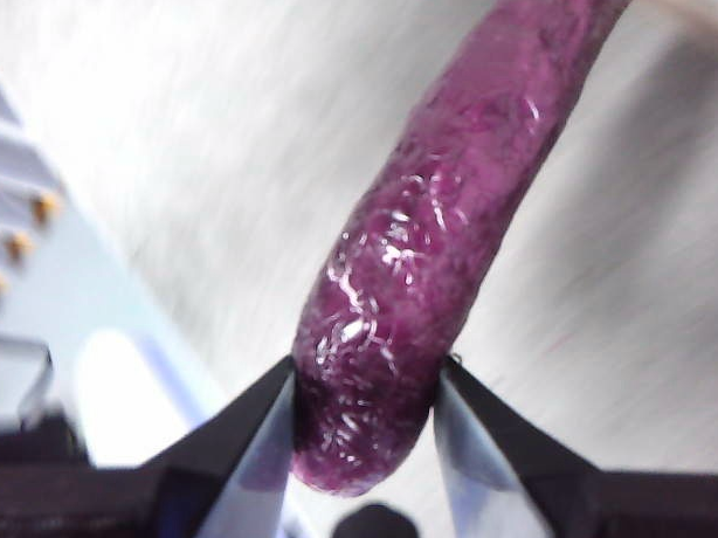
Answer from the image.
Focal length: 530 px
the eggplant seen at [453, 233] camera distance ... 4.2 in
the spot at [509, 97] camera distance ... 4.3 in
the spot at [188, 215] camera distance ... 12.0 in
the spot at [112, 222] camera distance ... 13.0 in
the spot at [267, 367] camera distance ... 10.7 in
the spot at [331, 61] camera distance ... 10.8 in
